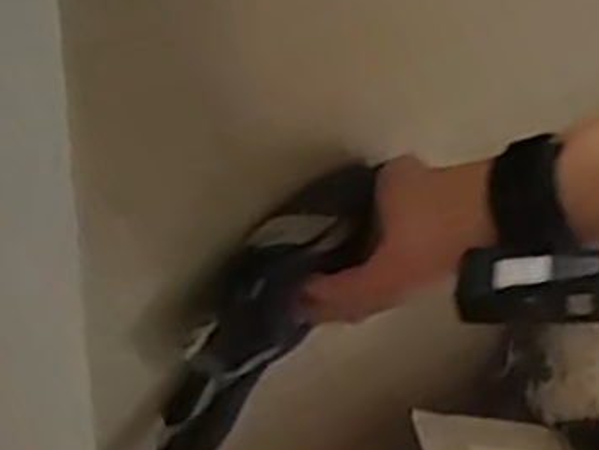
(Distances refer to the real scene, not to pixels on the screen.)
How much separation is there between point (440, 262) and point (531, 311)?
0.097 meters

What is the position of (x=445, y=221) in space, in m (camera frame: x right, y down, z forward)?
(0.075, -0.002, 0.555)

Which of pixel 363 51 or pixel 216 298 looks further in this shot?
pixel 363 51

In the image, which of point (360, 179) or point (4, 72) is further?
point (360, 179)

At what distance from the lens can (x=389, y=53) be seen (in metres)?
0.833

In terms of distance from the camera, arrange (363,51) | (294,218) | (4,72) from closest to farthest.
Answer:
(4,72), (294,218), (363,51)

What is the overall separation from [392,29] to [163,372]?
313 mm

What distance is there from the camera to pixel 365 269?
591mm

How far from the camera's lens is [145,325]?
634 mm

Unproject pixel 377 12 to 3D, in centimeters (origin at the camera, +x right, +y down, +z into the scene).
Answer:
(5.5, -15.0, 77.2)

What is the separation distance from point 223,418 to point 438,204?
0.688 feet

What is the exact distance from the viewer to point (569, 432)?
0.919 metres

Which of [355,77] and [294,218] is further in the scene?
[355,77]

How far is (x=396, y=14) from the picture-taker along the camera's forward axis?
2.580 feet

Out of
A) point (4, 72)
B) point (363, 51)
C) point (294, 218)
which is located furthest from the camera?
point (363, 51)

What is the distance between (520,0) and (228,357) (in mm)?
401

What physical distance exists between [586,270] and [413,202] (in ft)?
0.356

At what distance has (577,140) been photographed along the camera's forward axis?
1.588ft

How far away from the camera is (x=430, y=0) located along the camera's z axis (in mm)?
797

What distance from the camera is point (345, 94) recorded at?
2.607ft

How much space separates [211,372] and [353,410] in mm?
221

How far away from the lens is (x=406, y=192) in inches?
21.87

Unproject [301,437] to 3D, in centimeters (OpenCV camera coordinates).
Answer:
(0.1, 16.1, 83.0)
